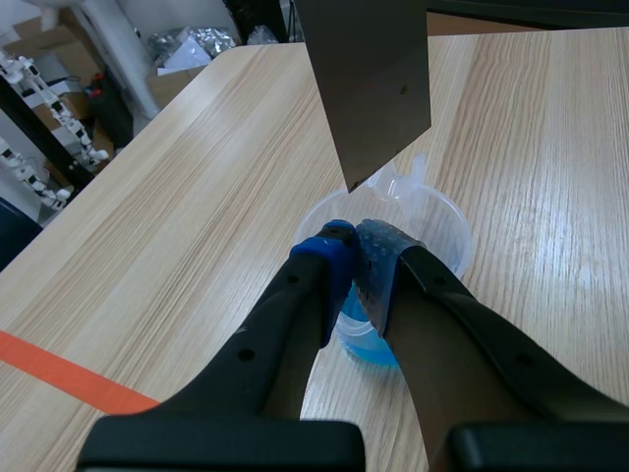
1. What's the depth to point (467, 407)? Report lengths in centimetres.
7.6 centimetres
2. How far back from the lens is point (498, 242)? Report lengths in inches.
11.5 inches
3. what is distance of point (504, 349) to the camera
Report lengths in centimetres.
7.0 centimetres
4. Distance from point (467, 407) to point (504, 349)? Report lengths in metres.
0.015 metres
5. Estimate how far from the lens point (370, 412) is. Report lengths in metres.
0.232 metres
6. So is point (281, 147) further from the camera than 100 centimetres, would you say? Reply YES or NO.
NO
